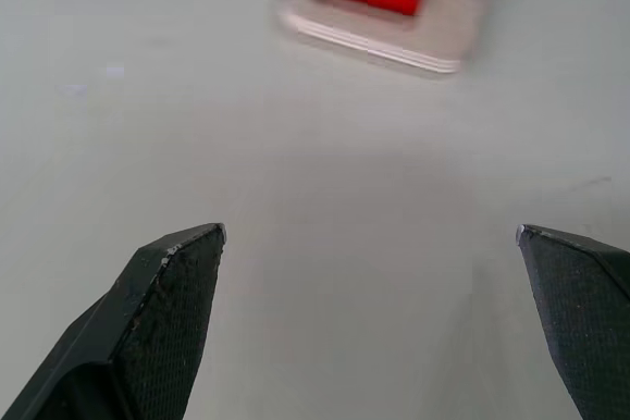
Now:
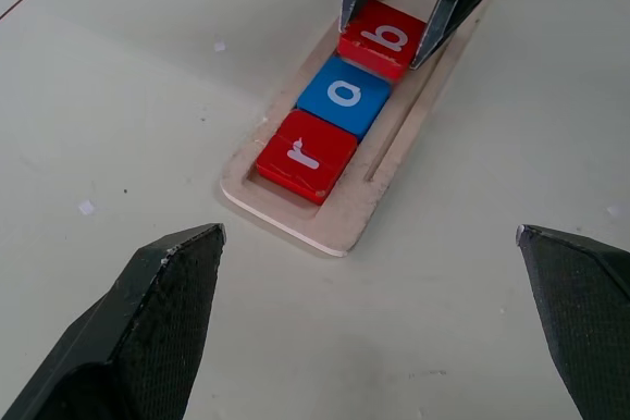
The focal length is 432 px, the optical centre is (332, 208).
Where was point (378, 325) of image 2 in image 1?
[521, 143]
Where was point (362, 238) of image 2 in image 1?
[475, 47]
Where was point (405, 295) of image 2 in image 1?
[545, 103]
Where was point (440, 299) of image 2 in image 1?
[589, 101]
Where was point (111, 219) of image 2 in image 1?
[150, 74]
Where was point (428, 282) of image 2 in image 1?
[569, 84]
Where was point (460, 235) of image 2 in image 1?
[595, 25]
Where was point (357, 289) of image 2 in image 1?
[484, 106]
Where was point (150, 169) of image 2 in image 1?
[184, 8]
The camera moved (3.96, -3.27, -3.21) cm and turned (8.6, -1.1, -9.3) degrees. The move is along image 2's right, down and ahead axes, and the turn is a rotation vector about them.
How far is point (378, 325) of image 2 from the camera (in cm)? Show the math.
In image 1: (521, 143)
Lens distortion: small
Corrected for the turn = (521, 143) rotated by (-8.6, 1.1, 9.3) degrees = (533, 240)
Shift in x = 533 - 378 = 155 px
Pixels from centre = 533 - 332 = 201 px
Depth = (focal length · move right - pixels from centre · move ahead) / shift = (432 · 3.96 - 201 · (-3.21)) / 155 = (1710.72 - (-645.21)) / 155 = 2355.93 / 155 = 15.2 cm
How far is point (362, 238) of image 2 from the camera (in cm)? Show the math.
In image 1: (475, 47)
Lens distortion: small
Corrected for the turn = (475, 47) rotated by (-8.6, 1.1, 9.3) degrees = (497, 141)
Shift in x = 497 - 362 = 135 px
Pixels from centre = 497 - 332 = 165 px
Depth = (focal length · move right - pixels from centre · move ahead) / shift = (432 · 3.96 - 165 · (-3.21)) / 135 = (1710.72 - (-529.65)) / 135 = 2240.37 / 135 = 16.6 cm
